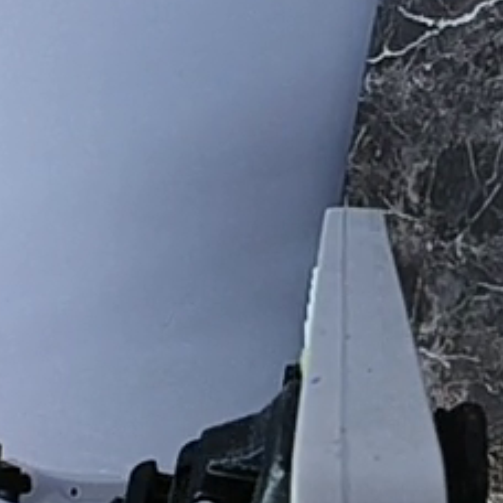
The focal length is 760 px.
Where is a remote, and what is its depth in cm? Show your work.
Pixel: (367, 466)
Opposite edges: (292, 457), (442, 457)
Size in pixels = 442 - 292 = 150 px
True size ≈ 1.5 cm
Depth = focal length · true size / size in pixels = 760 · 1.5 / 150 = 7.6 cm
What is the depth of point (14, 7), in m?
0.665
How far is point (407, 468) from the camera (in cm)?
7.1
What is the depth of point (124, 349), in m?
0.750
